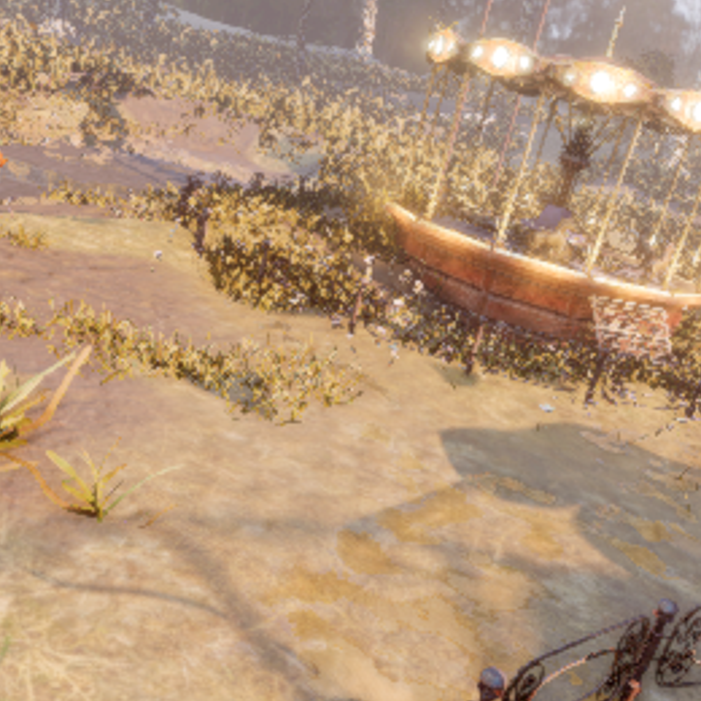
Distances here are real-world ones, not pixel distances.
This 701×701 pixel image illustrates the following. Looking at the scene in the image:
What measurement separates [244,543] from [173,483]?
1.05 metres

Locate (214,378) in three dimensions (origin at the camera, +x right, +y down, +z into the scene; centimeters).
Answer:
(-165, 41, 1069)

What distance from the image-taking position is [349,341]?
1373 centimetres

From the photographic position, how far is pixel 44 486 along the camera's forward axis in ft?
22.5

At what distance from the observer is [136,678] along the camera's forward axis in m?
5.34

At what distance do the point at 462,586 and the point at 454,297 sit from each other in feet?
38.8

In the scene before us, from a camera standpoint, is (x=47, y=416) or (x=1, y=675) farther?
(x=47, y=416)

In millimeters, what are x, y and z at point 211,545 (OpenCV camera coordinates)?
(-1144, 1661, 7100)

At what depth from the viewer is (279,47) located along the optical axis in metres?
74.1

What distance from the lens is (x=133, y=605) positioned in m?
5.98

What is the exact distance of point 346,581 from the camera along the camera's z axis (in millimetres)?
7207

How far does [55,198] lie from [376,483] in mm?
13976

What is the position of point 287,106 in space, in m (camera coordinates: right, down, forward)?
(-2.58, -10.06, 38.16)

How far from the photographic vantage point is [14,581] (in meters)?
5.94

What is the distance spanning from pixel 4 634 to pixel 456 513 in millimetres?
4776

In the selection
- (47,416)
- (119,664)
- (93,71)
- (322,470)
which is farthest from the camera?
(93,71)

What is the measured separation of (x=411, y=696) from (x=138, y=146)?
29355 millimetres

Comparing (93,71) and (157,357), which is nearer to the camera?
(157,357)

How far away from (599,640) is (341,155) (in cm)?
2600

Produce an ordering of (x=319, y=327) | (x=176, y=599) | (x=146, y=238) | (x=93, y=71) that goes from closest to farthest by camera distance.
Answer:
(x=176, y=599) → (x=319, y=327) → (x=146, y=238) → (x=93, y=71)

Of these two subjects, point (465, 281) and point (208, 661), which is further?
point (465, 281)

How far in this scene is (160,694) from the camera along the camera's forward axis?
5279mm

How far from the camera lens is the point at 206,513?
759 centimetres
